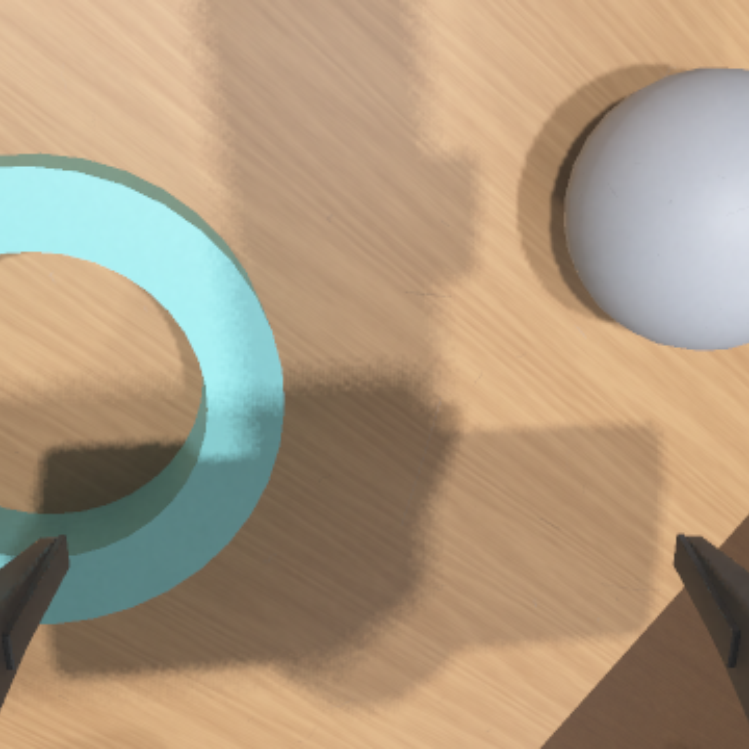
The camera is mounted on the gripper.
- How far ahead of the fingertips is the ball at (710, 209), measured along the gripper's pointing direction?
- 5.3 cm
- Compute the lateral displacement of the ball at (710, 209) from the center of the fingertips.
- Right: 7.1 cm
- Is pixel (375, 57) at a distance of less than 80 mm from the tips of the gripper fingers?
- No
